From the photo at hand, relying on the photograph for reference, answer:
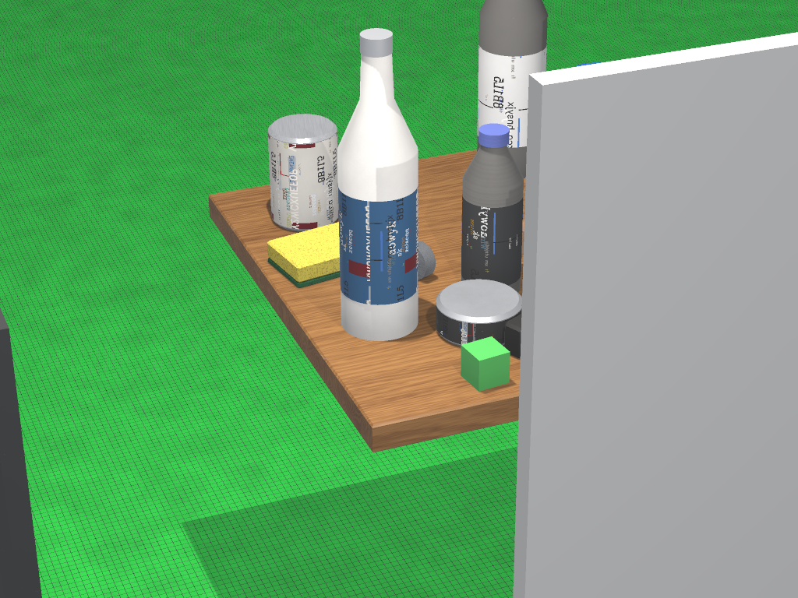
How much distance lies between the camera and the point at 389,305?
1.781 m

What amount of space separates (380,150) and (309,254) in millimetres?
229

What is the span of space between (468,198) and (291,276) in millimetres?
209

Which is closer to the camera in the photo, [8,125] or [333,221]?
[333,221]

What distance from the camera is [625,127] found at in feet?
3.930

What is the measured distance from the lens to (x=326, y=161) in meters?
1.972

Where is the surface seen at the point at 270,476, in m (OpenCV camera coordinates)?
(-0.186, 0.256, 2.673)

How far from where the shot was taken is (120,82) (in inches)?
157.20

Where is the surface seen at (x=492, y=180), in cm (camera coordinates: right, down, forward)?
(9.2, -11.6, 180.9)

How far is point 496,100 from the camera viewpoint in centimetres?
207.7

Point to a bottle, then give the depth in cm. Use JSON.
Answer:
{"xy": [492, 211], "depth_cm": 182.0}

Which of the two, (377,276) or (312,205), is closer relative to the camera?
(377,276)

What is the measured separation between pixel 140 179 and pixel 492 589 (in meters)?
1.418

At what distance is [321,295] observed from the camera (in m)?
1.880

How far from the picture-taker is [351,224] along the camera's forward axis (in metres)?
1.748

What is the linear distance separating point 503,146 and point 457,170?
335mm

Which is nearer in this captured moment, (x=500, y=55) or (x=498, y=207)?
(x=498, y=207)

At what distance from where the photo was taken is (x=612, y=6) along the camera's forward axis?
4.391 m
